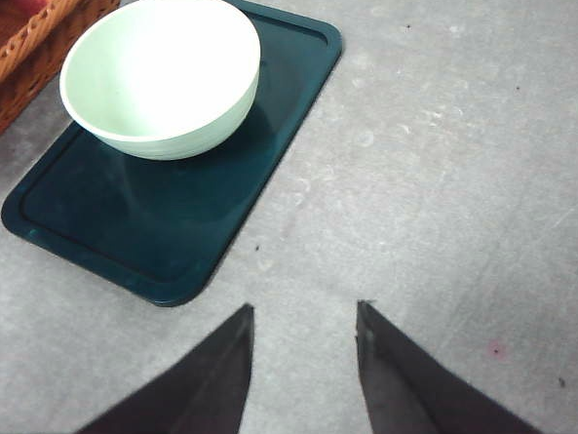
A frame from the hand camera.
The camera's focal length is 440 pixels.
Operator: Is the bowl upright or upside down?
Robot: The bowl is upright, with its open side facing up.
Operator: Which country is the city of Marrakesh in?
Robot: Morocco
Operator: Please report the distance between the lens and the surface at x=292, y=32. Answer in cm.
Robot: 38.2 cm
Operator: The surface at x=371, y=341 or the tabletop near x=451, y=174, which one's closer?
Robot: the surface at x=371, y=341
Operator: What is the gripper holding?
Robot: The gripper isn't holding anything.
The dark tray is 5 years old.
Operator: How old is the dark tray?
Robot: The dark tray is 5 years old.
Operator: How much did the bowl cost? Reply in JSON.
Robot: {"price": null, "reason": "can't tell from the photo"}
